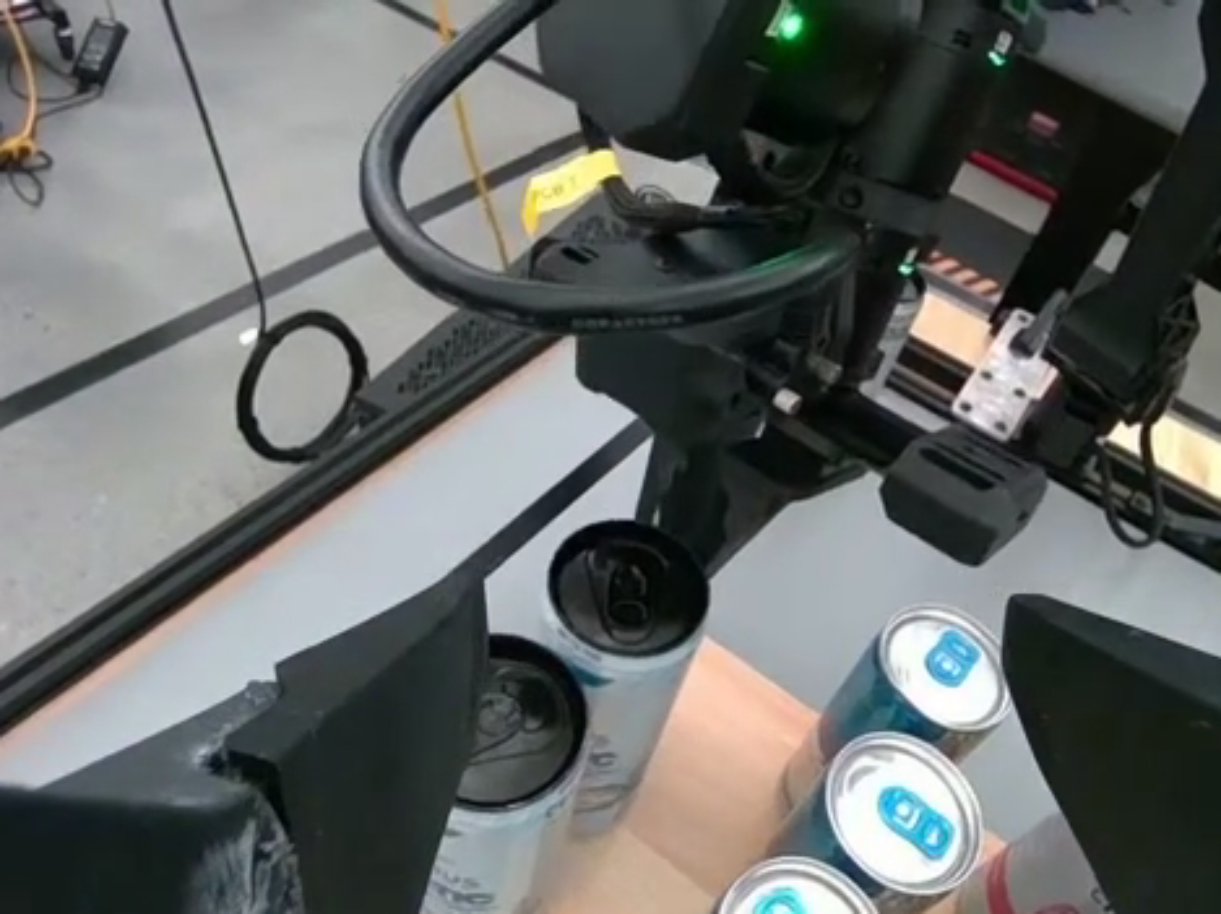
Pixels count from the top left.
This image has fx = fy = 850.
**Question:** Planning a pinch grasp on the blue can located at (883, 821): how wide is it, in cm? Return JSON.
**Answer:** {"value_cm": 5.2}

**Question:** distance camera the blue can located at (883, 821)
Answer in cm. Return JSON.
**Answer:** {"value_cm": 26.9}

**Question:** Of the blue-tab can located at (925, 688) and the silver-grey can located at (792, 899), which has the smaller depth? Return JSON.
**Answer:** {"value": "silver-grey can"}

